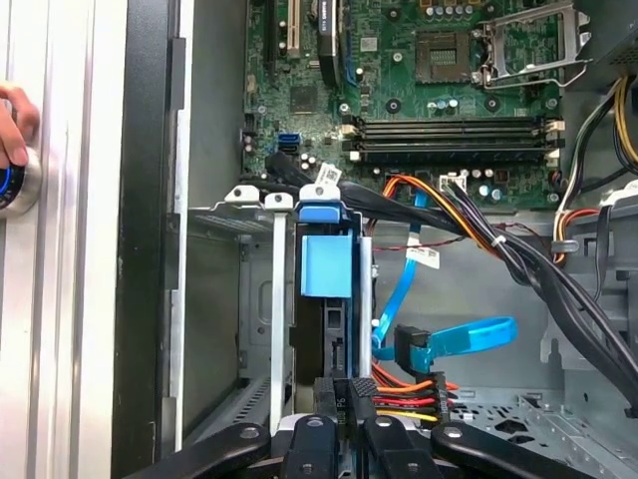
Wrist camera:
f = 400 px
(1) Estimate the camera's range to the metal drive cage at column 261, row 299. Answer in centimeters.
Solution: About 32.7 centimeters
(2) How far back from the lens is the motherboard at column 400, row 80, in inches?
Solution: About 12.2 inches
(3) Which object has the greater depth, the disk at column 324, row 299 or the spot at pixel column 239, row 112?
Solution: The spot at pixel column 239, row 112
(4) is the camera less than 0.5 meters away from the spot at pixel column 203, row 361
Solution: Yep
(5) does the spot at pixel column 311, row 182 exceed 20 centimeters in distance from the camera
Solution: Yep
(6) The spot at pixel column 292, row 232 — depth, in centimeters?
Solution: About 17.9 centimeters
